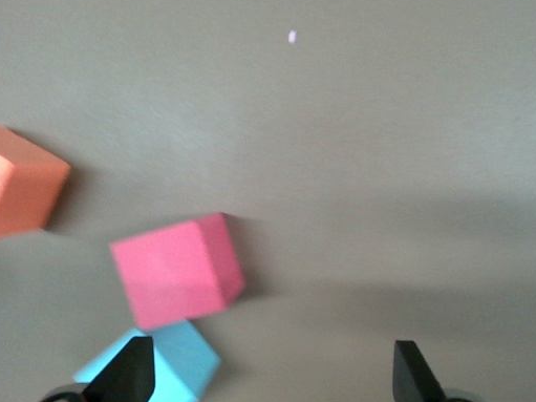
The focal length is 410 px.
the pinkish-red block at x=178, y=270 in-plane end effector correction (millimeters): left: 67, up: 14
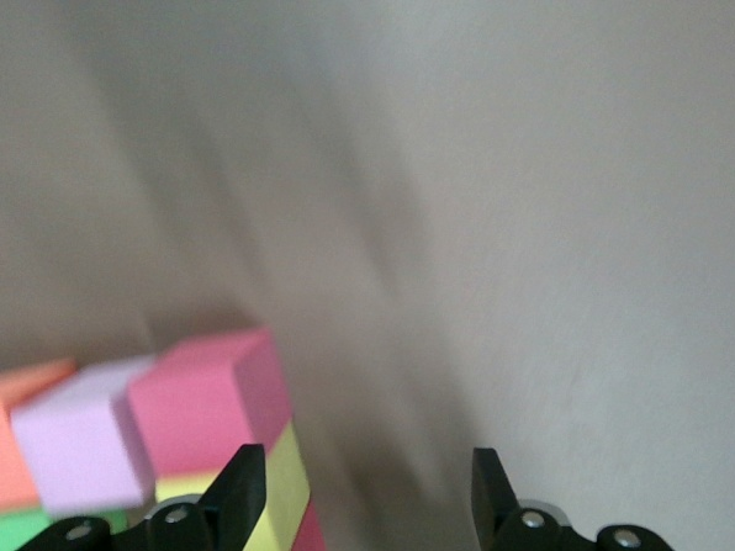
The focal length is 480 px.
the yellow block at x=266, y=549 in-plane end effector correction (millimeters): left: 63, down: 85
